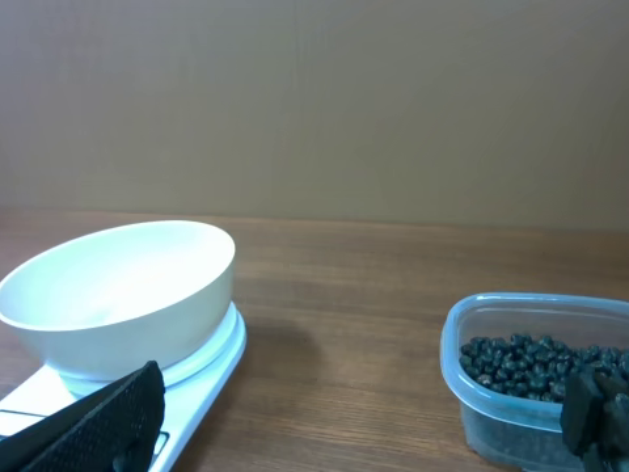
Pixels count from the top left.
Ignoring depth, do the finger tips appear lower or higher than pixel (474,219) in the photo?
lower

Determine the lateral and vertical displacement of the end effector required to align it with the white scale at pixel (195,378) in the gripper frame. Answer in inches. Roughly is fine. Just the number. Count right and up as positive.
-5, -6

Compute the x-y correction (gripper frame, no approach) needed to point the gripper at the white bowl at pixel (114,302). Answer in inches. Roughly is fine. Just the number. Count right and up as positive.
-9, -6

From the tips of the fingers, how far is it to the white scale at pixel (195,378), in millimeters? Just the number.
278

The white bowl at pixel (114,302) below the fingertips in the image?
no

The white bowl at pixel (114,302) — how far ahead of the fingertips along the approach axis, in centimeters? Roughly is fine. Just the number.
25

